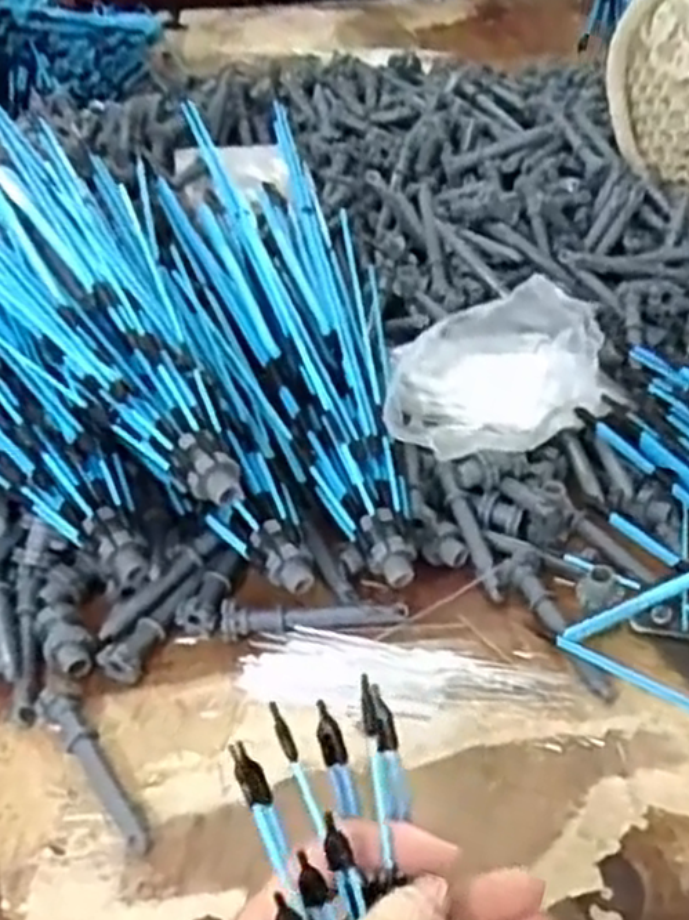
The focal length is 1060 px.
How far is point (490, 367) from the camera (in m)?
0.603
